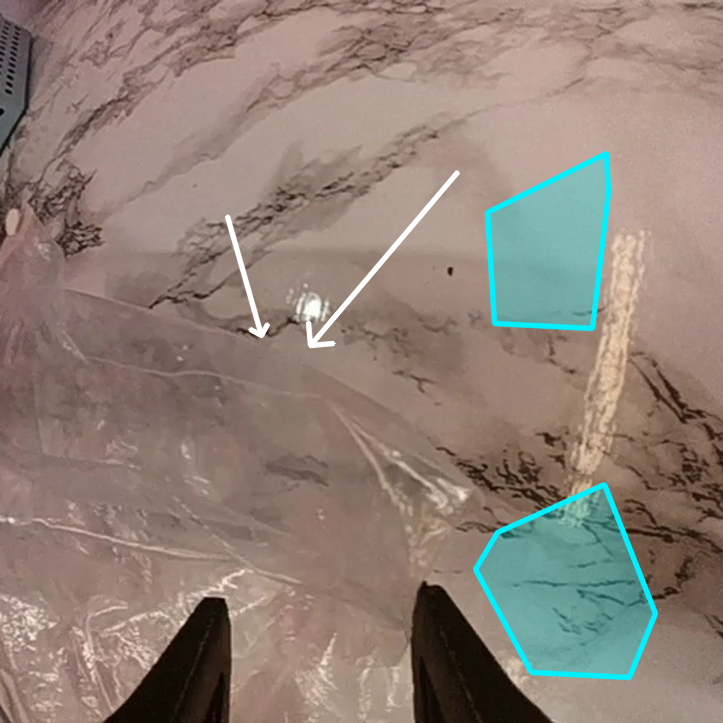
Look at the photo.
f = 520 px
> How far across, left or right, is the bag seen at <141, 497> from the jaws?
Maybe 7.1 cm left.
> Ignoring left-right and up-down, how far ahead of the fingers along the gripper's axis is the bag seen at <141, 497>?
Close to 9.9 cm.
